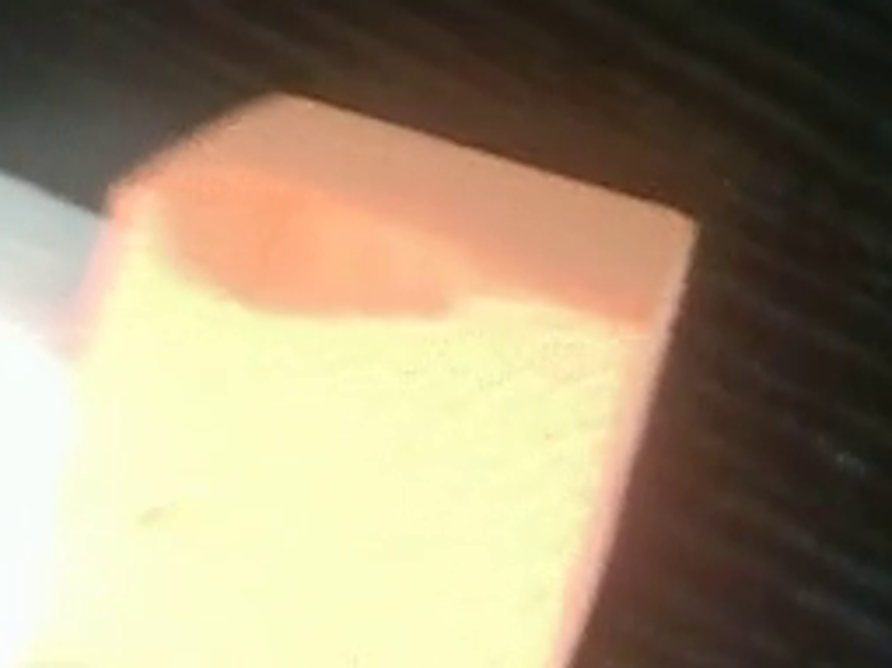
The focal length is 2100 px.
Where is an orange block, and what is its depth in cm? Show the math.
Pixel: (369, 361)
Endpoints: (80, 361), (614, 519)
Size in the image = √((614 − 80)² + (519 − 361)²) = 557 px
Real size ≈ 3.7 cm
Distance from the camera = focal length × real size / size in the image = 2100 × 3.7 / 557 = 13.9 cm
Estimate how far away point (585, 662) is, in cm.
17.3
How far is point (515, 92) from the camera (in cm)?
16.7
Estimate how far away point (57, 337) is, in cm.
14.7
